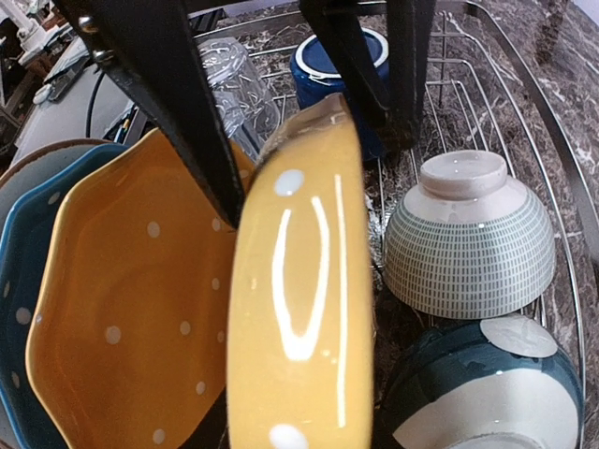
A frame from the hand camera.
Please compute the straight-line distance between the spot at column 419, row 55 and the striped bowl near column 463, row 243. Answer: 90 mm
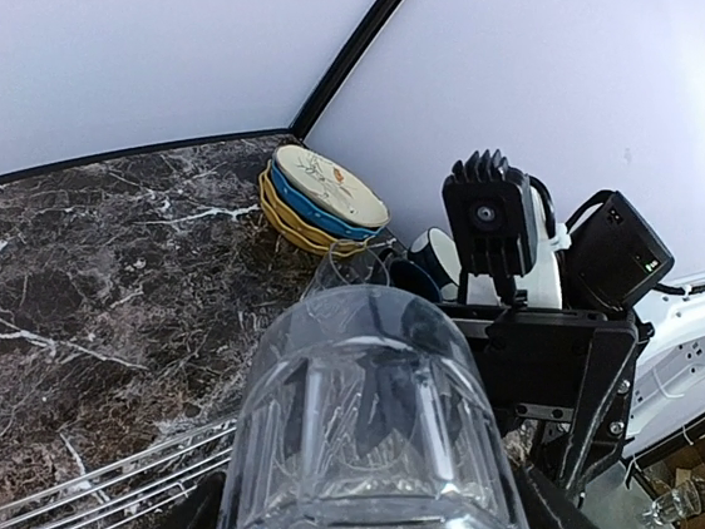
Please compute the straight-line distance between the dark blue mug near column 429, row 257 and the spot at column 25, row 232. Answer: 511 mm
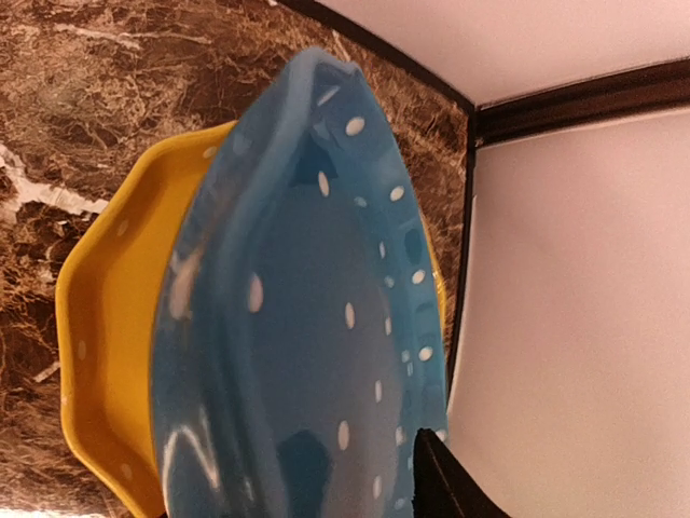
Please compute the straight-line distance between the yellow plate near column 108, row 324 and the spot at column 61, row 253. Answer: 49 mm
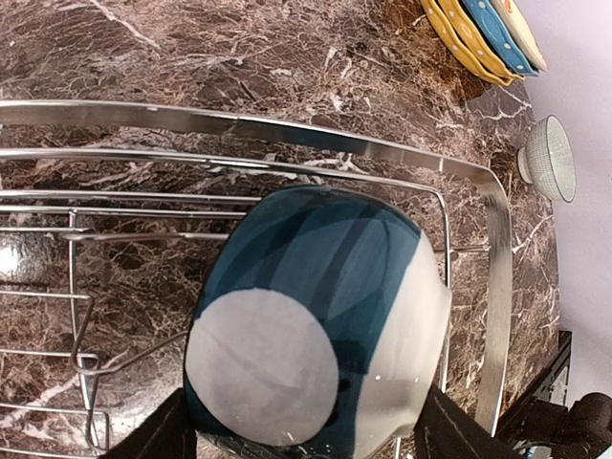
Please compute the straight-line distance between the spot at column 182, row 320 and the teal-and-white bowl near column 315, row 354. Answer: 128 mm
